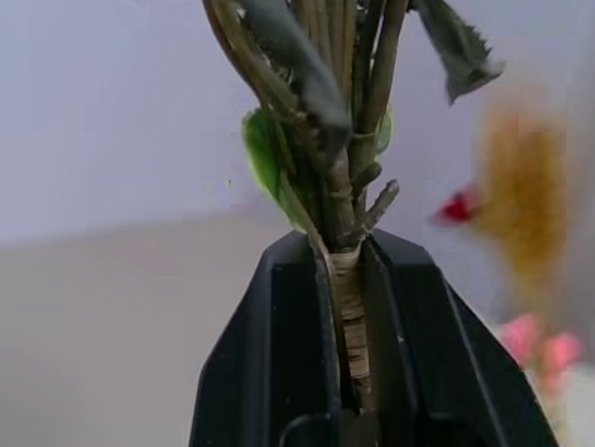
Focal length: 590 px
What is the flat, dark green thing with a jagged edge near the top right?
Leaf
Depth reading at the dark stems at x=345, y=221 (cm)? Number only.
9.0
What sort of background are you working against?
It is a plain, pale greyish background with a soft, blurry edge between a bluish upper part and a greyer lower part.
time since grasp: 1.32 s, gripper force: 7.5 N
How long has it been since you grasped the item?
1.32 seconds
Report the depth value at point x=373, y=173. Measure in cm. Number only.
8.9
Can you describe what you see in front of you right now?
My black gripper jaws are closed around a bundle of stems bound together with a wrap, with a few green leaves showing. Behind them is a plain pale background, and on the right there are blurry orange-yellow, red and pink shapes.
